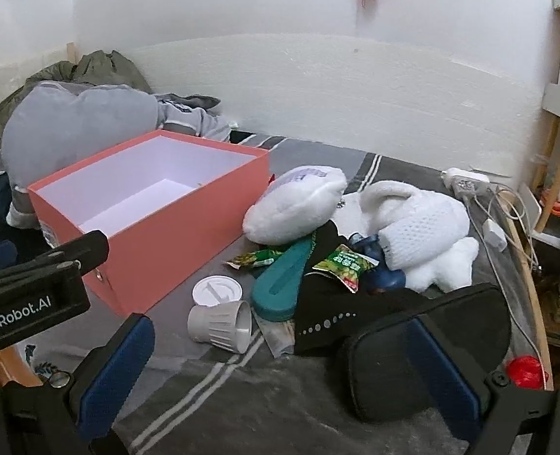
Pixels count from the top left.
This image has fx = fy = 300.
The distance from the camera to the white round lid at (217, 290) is 37.3 centimetres.
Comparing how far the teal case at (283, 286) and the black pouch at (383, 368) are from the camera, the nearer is the black pouch.
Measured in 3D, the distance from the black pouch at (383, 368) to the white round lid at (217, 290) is 22.4 centimetres.
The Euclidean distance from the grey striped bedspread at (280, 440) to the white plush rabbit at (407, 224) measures 29.0 centimetres.
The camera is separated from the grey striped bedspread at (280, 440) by 22.6 centimetres.
